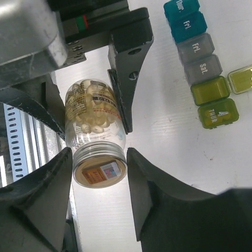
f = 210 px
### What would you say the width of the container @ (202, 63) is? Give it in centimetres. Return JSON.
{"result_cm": 2.8}

